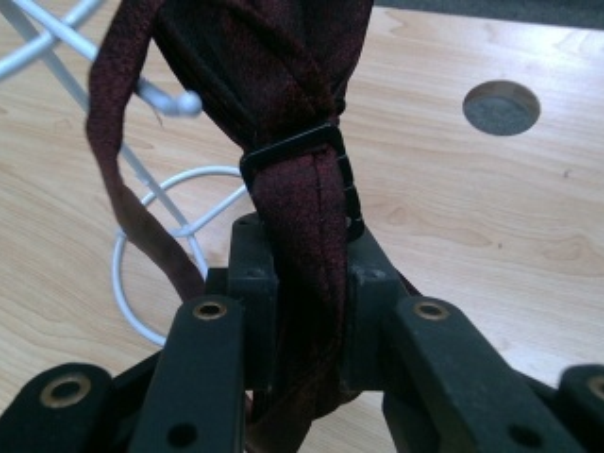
Input: Is the point at <469, 110> nearer the camera than the dark maroon strap at pixel <308, 218>, or is it the reverse?
Output: The dark maroon strap at pixel <308, 218>
Input: So how far is the dark maroon strap at pixel <308, 218> from the point at <469, 110>, in mm?
Output: ~269 mm
Input: hey which is further back, the point at <378, 140> or the point at <144, 374>
Output: The point at <378, 140>
Input: Which is closer to the camera if you compare the point at <448, 338> and the point at <548, 85>?
Output: The point at <448, 338>
Input: Calculate the distance from the point at <514, 174> to the point at <448, 338>. Answer in mm.
Output: ~245 mm
Input: How long would a straight line from the point at <144, 374> to the point at <548, 85> be, in mm?
Output: ~332 mm
Input: Compute the norm of the vector from the point at <378, 140> to the point at <8, 272>. Answer in mm.
Output: ~304 mm
